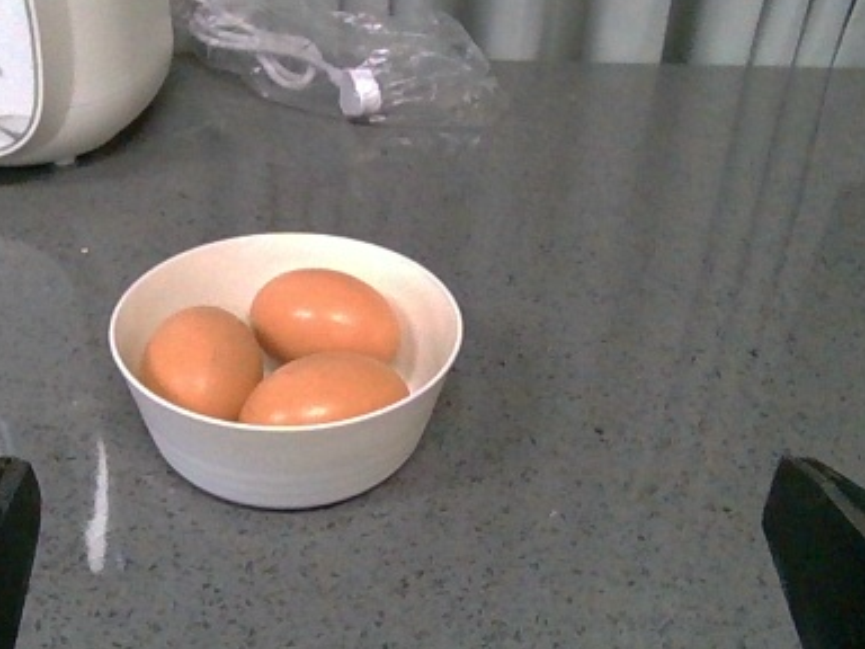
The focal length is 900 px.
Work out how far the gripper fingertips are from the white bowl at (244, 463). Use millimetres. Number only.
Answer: 177
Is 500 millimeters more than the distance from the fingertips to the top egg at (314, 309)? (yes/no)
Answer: Yes.
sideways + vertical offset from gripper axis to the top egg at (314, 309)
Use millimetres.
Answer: 8 to the left; 102 down
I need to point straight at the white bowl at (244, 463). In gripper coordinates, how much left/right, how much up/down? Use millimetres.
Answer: 29 to the left; 114 down
